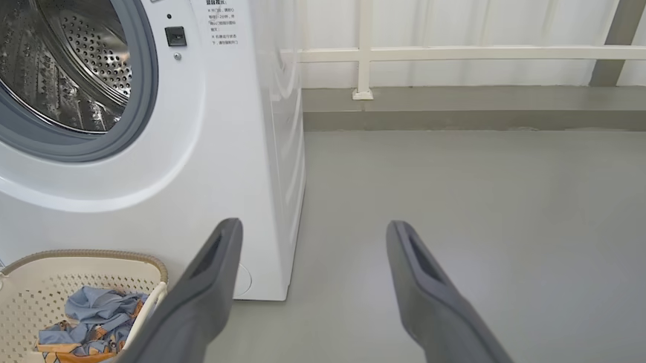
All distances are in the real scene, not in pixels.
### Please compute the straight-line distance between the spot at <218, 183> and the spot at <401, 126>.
84.2 centimetres.

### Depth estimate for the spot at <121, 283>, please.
56.8 centimetres.

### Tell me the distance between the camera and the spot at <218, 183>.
47.3 centimetres.

